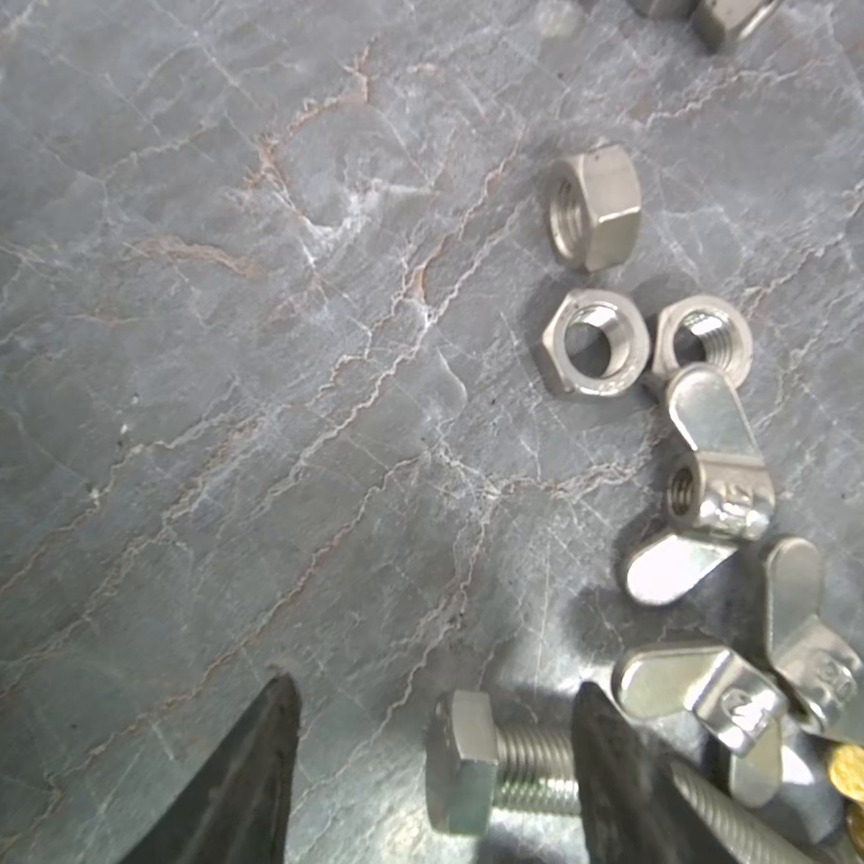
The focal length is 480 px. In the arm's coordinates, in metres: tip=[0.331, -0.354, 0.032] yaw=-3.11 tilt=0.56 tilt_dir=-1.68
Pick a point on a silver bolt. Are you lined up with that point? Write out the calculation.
Silver bolt: pixel (494, 766)
Spot straight below the gripper: (425, 663)
Error right in the picture ≈ 0.014 m
Error up in the picture ≈ -0.014 m
Picture right, in the arm's axes = (cos(yaw), sin(yaw)) = (cos(-3.11), sin(-3.11)) = (-1.000, -0.032)
Picture up, in the arm's axes = (-sin(yaw), cos(yaw)) = (0.032, -1.000)
Move = error right × picture right + error up × picture up = 0.014 × (-1.000, -0.032) + (-0.014) × (0.032, -1.000) = (-0.014, 0.014) m
New position = tip + move = (0.331, -0.354) + (-0.014, 0.014) = (0.317, -0.340) m
Distance to move = √((-0.014)² + 0.014²) = 0.01980 m
Lined up (within 0.02 m)? 0.01980 < 0.02, so yes
